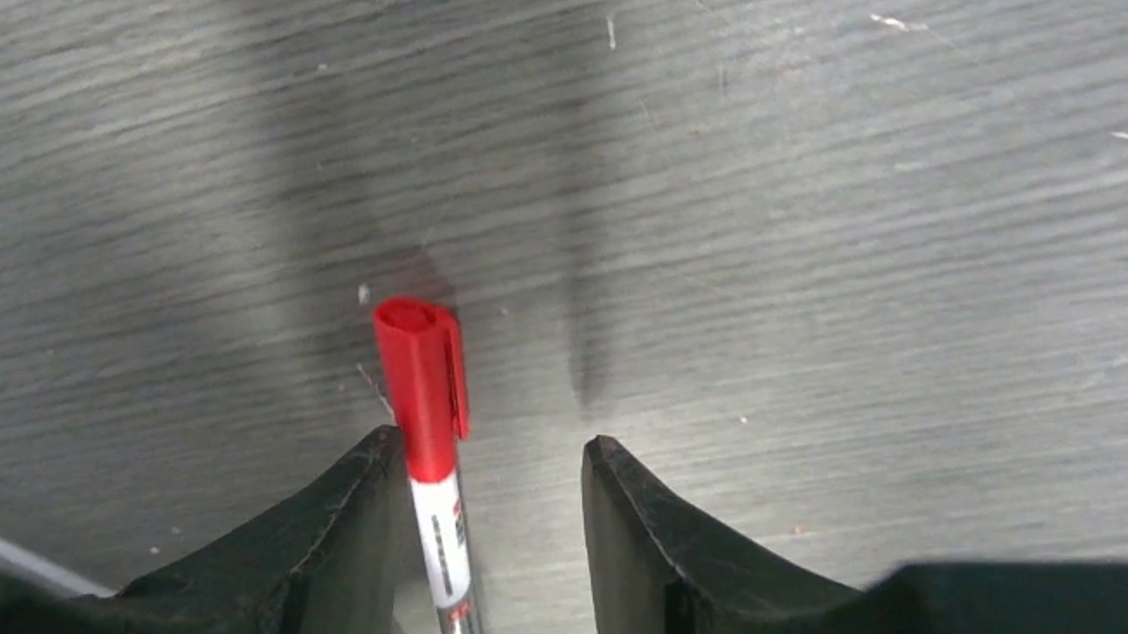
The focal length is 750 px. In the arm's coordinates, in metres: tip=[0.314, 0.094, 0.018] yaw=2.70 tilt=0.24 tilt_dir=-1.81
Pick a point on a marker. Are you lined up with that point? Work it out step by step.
Marker: pixel (416, 329)
Spot straight below the gripper: (495, 418)
Error right in the picture ≈ -0.012 m
Error up in the picture ≈ 0.028 m
Picture right, in the arm's axes = (cos(yaw), sin(yaw)) = (cos(2.70), sin(2.70)) = (-0.904, 0.427)
Picture up, in the arm's axes = (-sin(yaw), cos(yaw)) = (-0.427, -0.904)
Move = error right · picture right + error up · picture up = -0.012 · (-0.904, 0.427) + 0.028 · (-0.427, -0.904) = (-0.001, -0.030) m
Target = tip + move = (0.314, 0.094) + (-0.001, -0.030) = (0.313, 0.064) m
Length of the move = √((-0.001)² + (-0.030)²) = 0.030 m
Lined up (within 0.02 m)? 0.030 ≥ 0.02, so no
